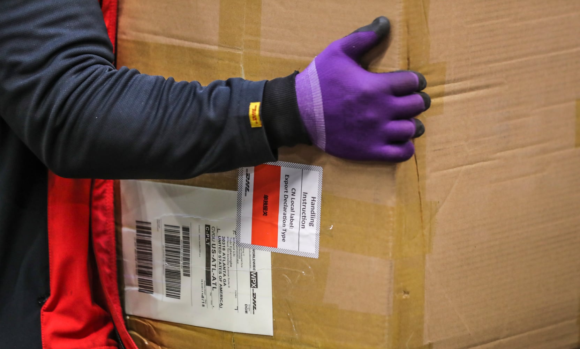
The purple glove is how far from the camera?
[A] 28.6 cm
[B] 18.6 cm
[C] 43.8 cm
C
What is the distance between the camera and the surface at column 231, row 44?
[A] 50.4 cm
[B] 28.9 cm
A
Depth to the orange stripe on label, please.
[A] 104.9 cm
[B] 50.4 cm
B
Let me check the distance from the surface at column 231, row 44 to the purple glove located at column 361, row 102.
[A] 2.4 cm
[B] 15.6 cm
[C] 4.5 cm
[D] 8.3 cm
B
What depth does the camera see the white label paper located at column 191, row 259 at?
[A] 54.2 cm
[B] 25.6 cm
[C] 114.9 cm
A
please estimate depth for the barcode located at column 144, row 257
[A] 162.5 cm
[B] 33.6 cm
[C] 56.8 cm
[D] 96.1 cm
C
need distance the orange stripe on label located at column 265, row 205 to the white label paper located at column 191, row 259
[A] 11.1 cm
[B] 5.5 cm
A
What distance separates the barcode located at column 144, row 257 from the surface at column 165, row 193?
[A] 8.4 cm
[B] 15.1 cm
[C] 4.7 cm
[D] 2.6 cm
A
